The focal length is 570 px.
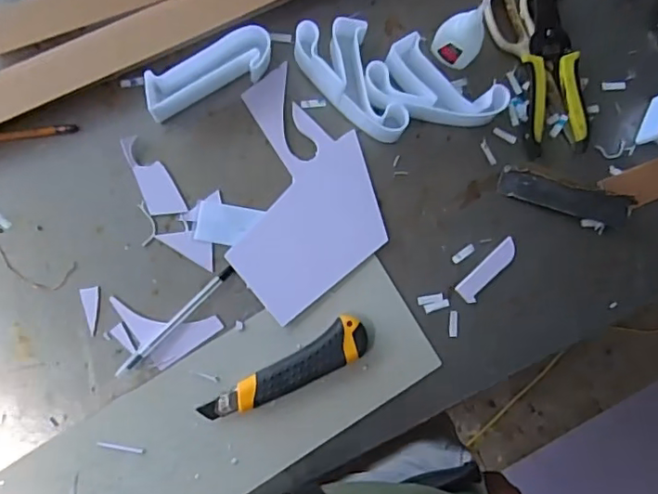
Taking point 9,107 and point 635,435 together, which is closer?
point 9,107

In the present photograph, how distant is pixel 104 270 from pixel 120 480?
0.193 meters

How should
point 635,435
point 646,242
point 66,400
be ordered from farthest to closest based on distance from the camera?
point 635,435
point 646,242
point 66,400

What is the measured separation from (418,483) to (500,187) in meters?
0.296

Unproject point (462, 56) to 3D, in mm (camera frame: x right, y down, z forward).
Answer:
(133, -189, 565)

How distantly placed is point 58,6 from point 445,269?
18.03 inches

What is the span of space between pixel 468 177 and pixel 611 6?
0.247 m

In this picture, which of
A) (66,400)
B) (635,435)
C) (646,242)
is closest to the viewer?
(66,400)

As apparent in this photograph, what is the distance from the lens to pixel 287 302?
1.820ft

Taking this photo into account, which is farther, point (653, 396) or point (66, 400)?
point (653, 396)

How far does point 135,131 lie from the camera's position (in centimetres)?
56.2

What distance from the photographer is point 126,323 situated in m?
0.543

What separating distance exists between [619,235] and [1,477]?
0.643 meters

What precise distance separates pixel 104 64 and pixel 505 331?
482mm

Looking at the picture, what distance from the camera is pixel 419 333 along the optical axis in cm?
56.7

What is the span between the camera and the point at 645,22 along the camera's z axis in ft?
1.999

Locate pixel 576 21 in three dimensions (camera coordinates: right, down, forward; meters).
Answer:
(0.263, -0.239, 0.603)

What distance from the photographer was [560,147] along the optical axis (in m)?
0.593

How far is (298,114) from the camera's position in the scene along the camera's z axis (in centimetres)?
57.5

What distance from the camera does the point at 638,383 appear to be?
1.358 metres

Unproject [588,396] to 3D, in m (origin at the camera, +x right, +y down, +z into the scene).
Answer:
(0.617, 0.356, 1.359)

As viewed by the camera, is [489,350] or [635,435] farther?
[635,435]

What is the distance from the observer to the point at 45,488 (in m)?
0.523
